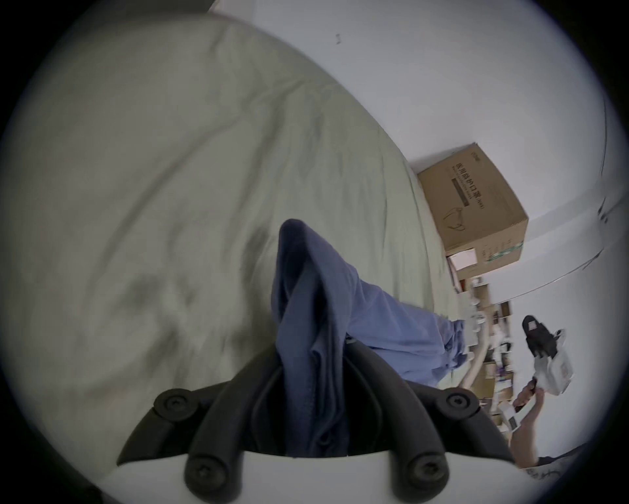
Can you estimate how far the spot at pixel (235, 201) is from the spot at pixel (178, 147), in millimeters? 66 mm
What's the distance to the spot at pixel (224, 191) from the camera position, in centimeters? 12.1 cm
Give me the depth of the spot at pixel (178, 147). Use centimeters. 10.1 cm
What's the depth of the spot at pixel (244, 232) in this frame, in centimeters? 12.4 cm
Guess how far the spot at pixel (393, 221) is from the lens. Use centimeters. 33.5 cm
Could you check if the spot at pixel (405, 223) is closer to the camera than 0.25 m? no
